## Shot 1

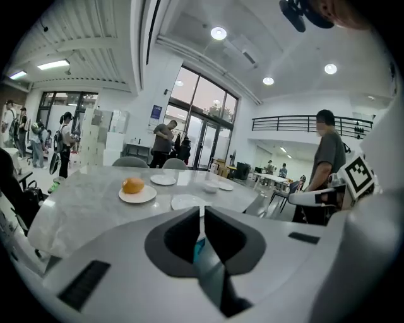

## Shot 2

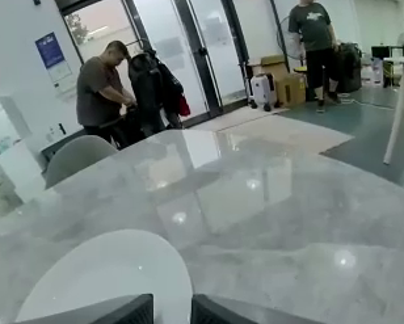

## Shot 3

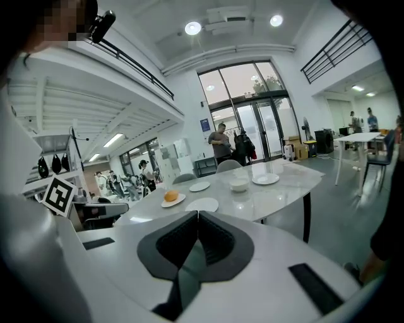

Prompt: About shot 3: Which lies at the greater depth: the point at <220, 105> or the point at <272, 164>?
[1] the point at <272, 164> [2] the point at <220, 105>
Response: 2

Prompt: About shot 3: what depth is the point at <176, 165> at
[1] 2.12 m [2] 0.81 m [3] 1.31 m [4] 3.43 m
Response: 4

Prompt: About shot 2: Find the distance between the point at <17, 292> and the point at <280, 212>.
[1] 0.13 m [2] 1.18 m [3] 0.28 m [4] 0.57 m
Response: 3

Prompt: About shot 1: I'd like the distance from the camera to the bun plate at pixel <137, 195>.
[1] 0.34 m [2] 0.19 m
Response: 1

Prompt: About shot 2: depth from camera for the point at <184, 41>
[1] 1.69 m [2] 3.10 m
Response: 2

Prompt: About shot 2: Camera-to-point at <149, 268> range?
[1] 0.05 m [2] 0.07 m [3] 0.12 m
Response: 3

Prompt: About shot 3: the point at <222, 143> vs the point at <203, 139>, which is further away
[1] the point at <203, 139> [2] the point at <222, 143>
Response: 1

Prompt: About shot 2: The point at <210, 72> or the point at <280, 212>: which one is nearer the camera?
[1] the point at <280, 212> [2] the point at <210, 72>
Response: 1

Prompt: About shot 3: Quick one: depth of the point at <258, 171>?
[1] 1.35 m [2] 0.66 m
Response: 2

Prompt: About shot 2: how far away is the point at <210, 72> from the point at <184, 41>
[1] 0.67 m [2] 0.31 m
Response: 1

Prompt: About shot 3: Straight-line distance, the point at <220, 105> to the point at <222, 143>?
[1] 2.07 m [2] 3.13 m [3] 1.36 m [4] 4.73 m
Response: 1

